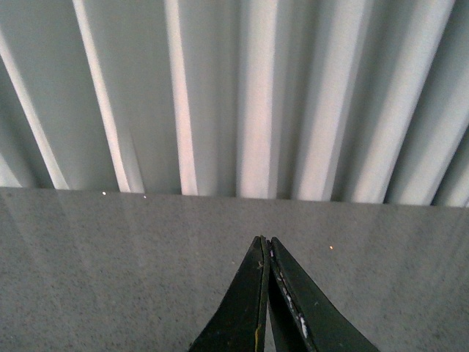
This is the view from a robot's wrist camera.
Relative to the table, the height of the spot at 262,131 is 14.6 centimetres.
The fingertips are 25.4 centimetres off the table.
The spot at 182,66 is 24.9 centimetres above the table.
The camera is 32.4 centimetres above the table.
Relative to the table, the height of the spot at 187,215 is 0.0 centimetres.
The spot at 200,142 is 11.9 centimetres above the table.
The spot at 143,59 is 25.3 centimetres above the table.
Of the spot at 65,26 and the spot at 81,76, the spot at 65,26 is higher.
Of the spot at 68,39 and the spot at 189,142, the spot at 68,39 is higher.
